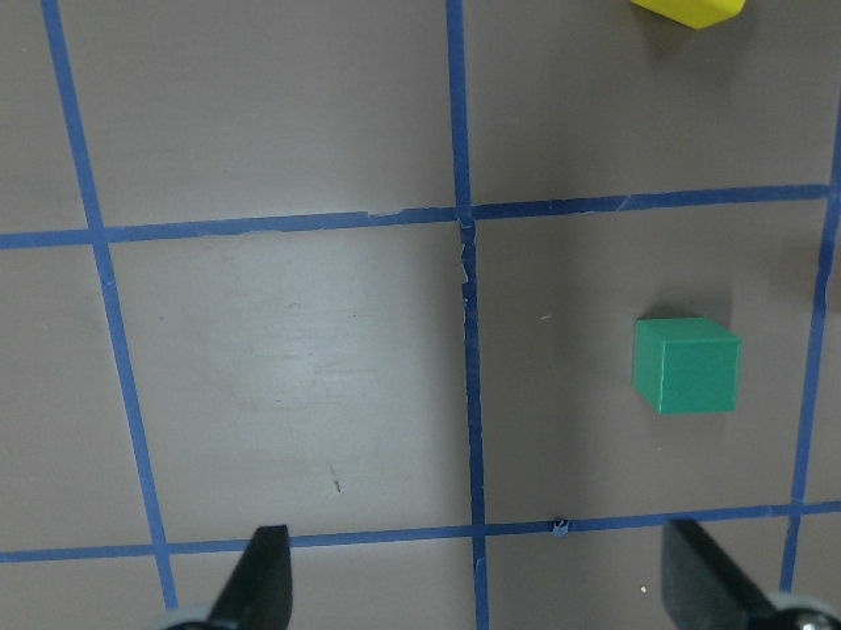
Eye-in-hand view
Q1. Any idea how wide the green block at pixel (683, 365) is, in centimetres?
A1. Approx. 6.5 cm.

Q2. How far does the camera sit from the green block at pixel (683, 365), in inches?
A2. Approx. 14.7 in.

